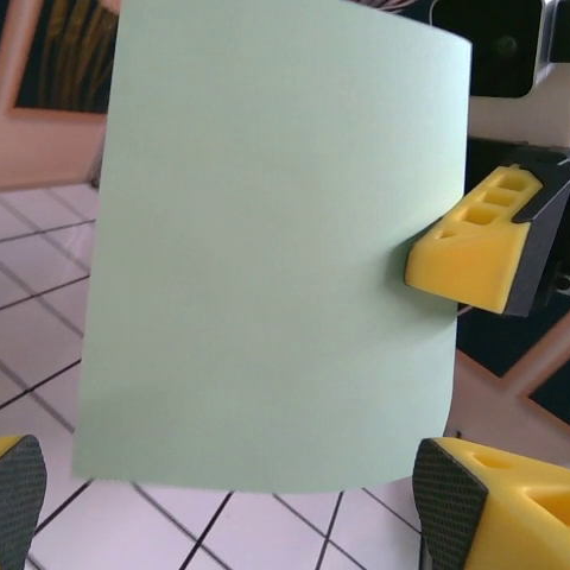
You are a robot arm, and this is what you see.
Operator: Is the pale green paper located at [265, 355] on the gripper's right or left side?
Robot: right
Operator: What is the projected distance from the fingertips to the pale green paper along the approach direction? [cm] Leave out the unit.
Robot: 6.3
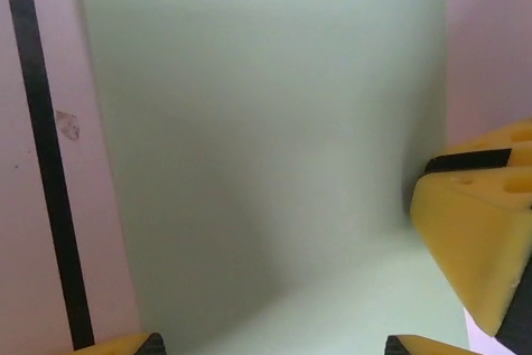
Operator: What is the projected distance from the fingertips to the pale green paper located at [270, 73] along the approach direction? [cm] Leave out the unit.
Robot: 3.7
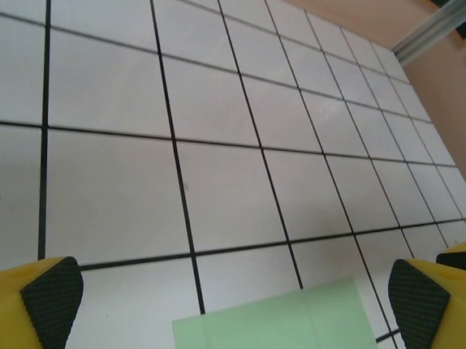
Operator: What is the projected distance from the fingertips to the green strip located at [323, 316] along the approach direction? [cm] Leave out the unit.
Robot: 11.9
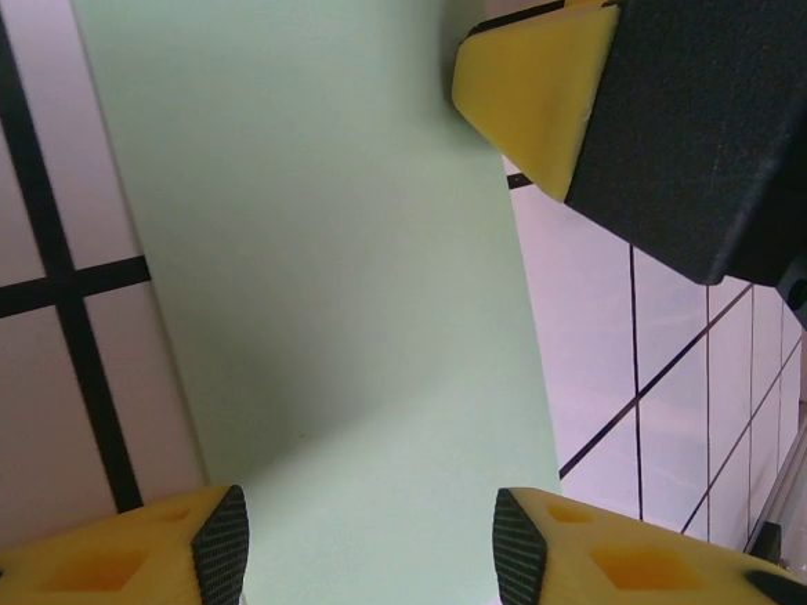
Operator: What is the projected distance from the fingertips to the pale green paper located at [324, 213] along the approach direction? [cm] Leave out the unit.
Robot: 3.6
